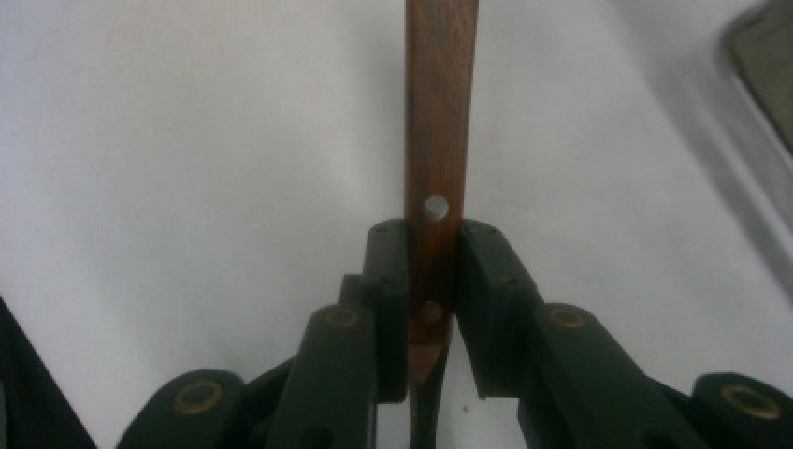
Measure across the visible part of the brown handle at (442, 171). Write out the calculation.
Physical size: about 1.2 cm
Opposite edges: (406, 169), (464, 173)
Size in the image = sqrt((464 - 406)^2 + (173 - 169)^2) = 58 px
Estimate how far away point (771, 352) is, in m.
0.128
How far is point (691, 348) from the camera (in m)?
0.129
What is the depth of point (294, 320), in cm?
13.5
